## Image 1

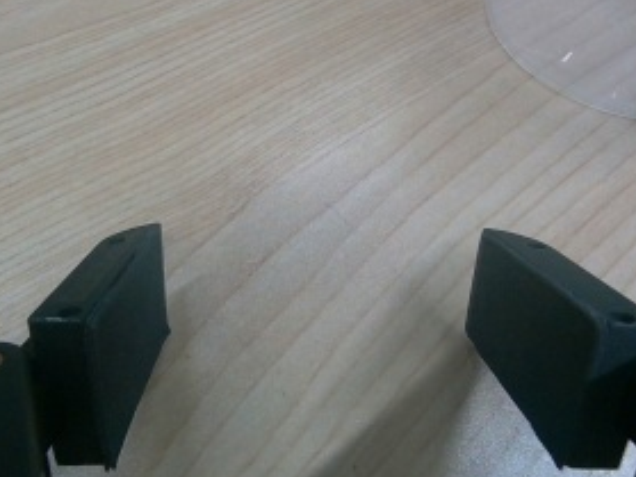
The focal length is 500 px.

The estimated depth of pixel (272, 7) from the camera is 16cm.
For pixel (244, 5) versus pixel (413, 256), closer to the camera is pixel (413, 256).
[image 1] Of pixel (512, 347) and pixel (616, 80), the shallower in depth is pixel (512, 347).
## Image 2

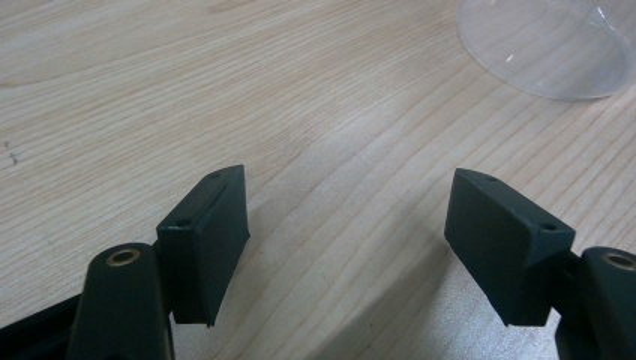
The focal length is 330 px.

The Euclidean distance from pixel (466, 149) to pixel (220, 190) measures 10cm.
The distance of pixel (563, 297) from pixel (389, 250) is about 5cm.
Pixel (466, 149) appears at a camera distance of 13cm.
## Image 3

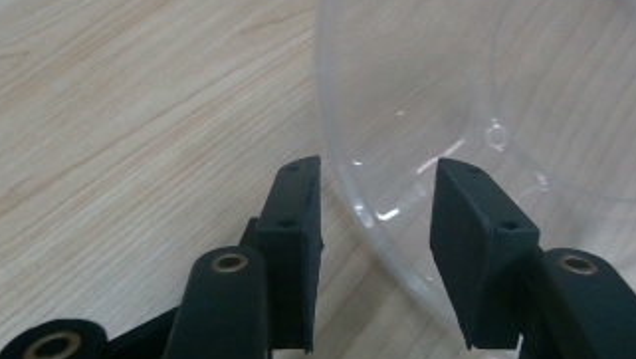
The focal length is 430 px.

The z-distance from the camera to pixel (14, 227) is 15cm.
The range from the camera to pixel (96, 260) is 14cm.
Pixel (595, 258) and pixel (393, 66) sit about 13cm from each other.
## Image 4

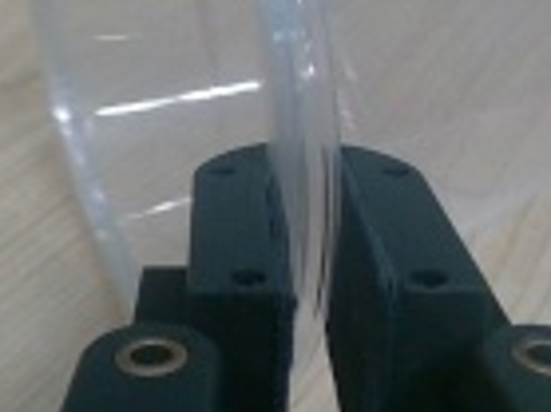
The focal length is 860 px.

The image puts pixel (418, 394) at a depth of 8cm.
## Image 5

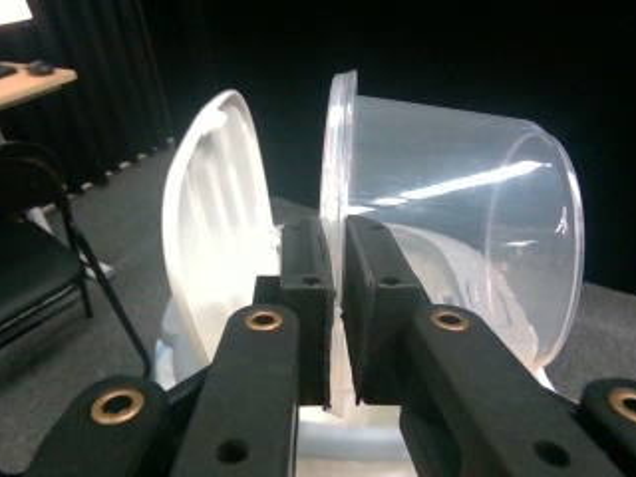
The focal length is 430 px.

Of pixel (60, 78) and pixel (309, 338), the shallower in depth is pixel (309, 338).
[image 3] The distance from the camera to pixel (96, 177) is 15cm.
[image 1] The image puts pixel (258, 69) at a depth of 15cm.
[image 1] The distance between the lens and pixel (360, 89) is 15cm.
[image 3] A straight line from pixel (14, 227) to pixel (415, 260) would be 13cm long.
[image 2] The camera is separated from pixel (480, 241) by 8cm.
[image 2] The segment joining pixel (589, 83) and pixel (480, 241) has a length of 13cm.
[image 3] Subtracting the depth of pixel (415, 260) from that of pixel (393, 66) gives 4cm.
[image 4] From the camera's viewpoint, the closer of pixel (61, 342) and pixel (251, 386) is pixel (251, 386).
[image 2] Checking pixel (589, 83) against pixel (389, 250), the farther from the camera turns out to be pixel (589, 83).
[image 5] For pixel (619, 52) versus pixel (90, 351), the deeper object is pixel (90, 351).
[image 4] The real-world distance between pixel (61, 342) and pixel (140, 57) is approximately 7cm.
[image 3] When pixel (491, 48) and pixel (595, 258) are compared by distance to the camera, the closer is pixel (595, 258).
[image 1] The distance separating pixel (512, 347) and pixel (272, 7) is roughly 13cm.
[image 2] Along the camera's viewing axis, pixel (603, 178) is 13cm out.
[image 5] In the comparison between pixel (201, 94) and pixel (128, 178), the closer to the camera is pixel (201, 94).
